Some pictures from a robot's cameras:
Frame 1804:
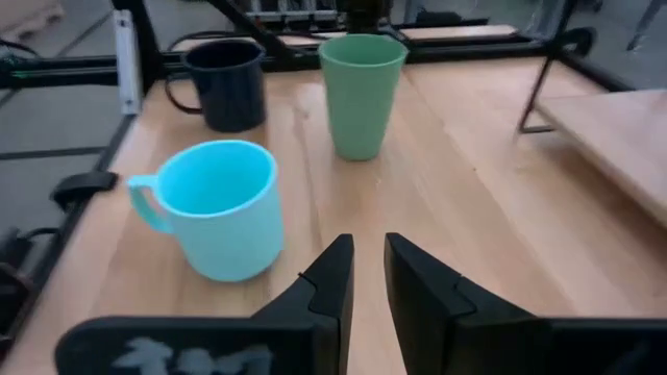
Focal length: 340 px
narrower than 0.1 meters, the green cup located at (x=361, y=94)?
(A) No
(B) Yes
(B) Yes
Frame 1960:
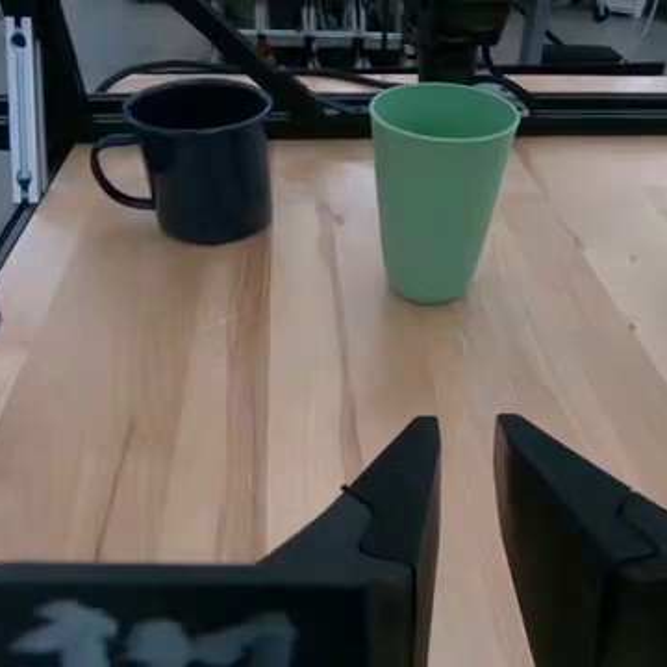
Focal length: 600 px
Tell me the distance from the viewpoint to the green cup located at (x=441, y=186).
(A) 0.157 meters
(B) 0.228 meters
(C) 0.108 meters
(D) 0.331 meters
(D) 0.331 meters
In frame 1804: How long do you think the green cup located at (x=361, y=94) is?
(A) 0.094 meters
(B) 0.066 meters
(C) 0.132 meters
(C) 0.132 meters
